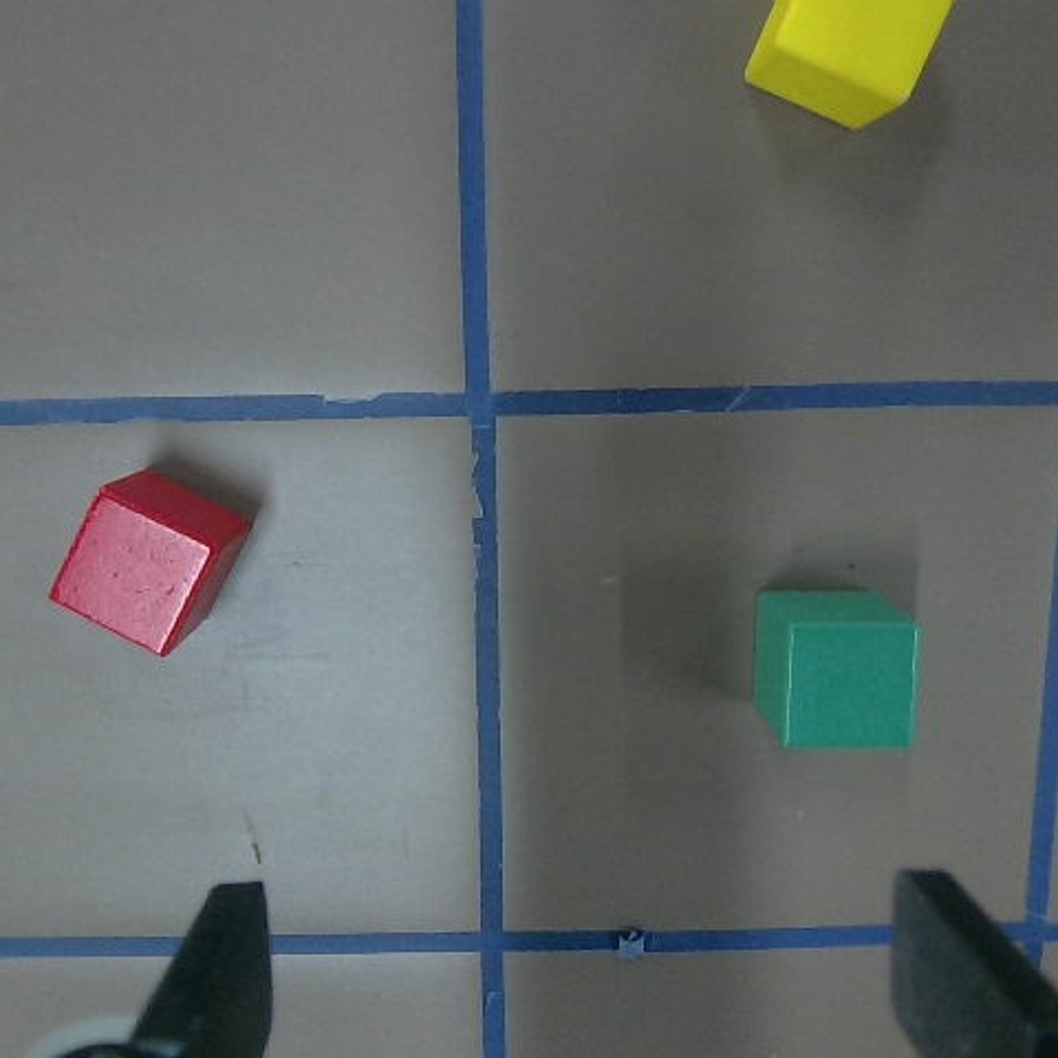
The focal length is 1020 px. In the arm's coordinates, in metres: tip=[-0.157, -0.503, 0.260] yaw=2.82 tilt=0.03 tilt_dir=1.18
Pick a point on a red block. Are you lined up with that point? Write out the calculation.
Red block: pixel (157, 549)
Spot straight below the gripper: (529, 579)
Gap right in the picture ≈ -0.135 m
Gap up in the picture ≈ 0.023 m
Picture right, in the arm's axes = (cos(yaw), sin(yaw)) = (cos(2.82), sin(2.82)) = (-0.949, 0.316)
Picture up, in the arm's axes = (-sin(yaw), cos(yaw)) = (-0.316, -0.949)
Move = gap right * picture right + gap up * picture up = -0.135 * (-0.949, 0.316) + 0.023 * (-0.316, -0.949) = (0.121, -0.064) m
Goal = tip + move = (-0.157, -0.503) + (0.121, -0.064) = (-0.036, -0.567) m
Length of the move = sqrt(0.121^2 + (-0.064)^2) = 0.137 m
Lined up (within 0.02 m)? 0.137 >= 0.02, so no
